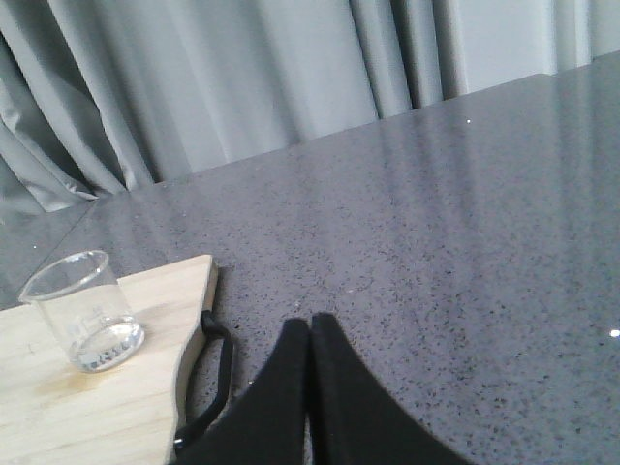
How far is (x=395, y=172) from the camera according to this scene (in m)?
0.506

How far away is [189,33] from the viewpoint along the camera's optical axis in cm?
62.5

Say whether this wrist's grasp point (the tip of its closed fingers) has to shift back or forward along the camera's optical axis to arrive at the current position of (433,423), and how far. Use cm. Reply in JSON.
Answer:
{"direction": "forward", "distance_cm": 10.2}

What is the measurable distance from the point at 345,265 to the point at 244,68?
39.9 centimetres

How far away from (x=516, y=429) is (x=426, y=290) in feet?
0.374

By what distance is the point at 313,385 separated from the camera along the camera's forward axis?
92mm

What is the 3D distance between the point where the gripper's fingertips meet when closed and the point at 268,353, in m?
0.186

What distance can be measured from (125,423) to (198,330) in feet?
0.249

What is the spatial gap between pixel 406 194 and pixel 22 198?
22.68 inches

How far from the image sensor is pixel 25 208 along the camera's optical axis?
70.7 cm

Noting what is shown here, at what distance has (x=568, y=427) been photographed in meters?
0.200

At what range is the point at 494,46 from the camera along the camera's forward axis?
0.669 metres

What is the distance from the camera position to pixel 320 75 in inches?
26.30

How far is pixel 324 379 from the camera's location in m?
0.085

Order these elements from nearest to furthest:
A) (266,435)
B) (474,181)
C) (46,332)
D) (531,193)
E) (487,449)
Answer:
(266,435), (487,449), (46,332), (531,193), (474,181)

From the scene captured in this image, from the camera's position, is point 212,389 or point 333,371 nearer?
point 333,371

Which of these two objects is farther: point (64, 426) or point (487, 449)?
point (64, 426)

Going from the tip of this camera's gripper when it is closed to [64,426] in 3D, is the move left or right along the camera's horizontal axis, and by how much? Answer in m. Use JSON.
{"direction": "left", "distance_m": 0.134}

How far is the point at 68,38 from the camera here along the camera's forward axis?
1.989 ft

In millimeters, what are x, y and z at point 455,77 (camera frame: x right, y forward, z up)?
(207, 694, 210)

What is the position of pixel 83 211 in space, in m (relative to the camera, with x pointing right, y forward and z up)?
(-0.322, 0.669, 0.015)

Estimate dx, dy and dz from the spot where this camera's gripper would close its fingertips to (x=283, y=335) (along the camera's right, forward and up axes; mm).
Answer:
(-7, -15, 7)

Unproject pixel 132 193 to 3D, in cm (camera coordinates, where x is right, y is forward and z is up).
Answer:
(-26.1, 68.6, 4.2)

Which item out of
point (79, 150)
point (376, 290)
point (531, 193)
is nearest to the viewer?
point (376, 290)

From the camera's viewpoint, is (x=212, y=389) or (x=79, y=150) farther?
(x=79, y=150)

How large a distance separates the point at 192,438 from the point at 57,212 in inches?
22.40

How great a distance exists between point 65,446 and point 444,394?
19.1cm
